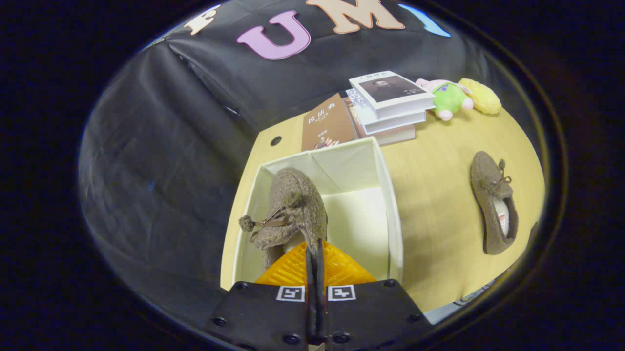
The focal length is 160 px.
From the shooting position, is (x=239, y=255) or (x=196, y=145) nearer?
(x=239, y=255)

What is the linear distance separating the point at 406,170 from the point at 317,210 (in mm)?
263

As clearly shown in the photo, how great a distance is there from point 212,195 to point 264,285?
2.534ft

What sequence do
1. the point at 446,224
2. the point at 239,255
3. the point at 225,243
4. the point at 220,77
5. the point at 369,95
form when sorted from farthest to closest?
1. the point at 220,77
2. the point at 225,243
3. the point at 369,95
4. the point at 446,224
5. the point at 239,255

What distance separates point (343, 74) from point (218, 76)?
0.65 m

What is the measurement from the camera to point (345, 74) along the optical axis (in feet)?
1.91

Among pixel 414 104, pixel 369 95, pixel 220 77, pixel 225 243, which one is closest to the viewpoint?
pixel 414 104

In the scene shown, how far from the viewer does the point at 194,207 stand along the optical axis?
1.884 feet

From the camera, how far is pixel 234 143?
76.6cm

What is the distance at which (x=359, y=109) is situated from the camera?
0.38 metres

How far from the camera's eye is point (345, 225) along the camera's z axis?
0.30 m

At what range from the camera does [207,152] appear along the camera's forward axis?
0.66 metres

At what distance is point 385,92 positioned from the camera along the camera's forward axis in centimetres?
31.8

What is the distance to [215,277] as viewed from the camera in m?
0.53

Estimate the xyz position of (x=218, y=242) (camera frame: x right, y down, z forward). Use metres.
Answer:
(-0.484, 0.346, 0.640)

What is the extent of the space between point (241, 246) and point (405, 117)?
1.416ft

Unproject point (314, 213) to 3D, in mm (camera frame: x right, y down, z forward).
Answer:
(-2, 35, 149)

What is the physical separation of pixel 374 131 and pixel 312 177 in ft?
0.67

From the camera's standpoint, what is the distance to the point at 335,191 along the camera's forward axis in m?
0.34

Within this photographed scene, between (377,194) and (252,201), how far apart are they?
0.23 meters

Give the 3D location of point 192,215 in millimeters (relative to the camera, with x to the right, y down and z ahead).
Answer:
(-566, 179, 559)

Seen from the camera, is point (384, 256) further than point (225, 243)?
No

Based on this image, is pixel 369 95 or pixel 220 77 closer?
pixel 369 95
